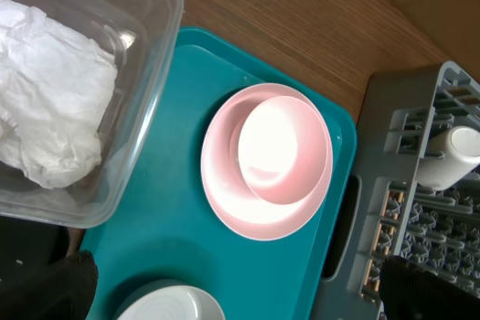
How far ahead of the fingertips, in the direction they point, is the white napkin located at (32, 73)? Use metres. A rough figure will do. 0.17 metres
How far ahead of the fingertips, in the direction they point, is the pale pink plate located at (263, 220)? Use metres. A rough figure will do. 0.23 metres
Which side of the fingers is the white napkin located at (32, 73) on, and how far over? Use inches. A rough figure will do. left by 6 inches
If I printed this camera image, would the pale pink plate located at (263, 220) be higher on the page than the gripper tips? yes
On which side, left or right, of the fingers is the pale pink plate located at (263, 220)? right
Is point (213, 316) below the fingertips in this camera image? yes
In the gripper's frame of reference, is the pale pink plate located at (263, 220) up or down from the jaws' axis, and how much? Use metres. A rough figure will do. down by 0.16 metres
